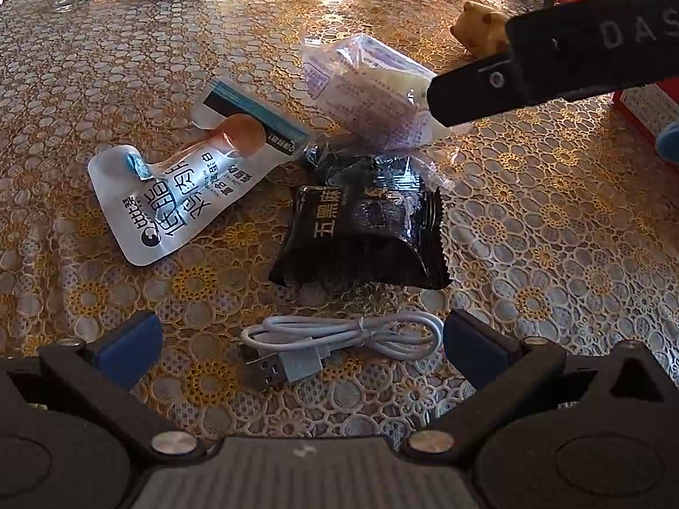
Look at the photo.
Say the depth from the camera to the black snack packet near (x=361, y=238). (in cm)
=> The camera is 16.6 centimetres from the black snack packet near (x=361, y=238).
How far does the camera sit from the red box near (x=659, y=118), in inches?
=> Around 10.7 inches.
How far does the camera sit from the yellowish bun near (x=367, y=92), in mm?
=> Depth: 208 millimetres.
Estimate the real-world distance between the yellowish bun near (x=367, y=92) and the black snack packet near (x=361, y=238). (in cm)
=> Approximately 8.1 centimetres.
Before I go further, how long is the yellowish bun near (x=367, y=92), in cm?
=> It's 8.6 centimetres long.
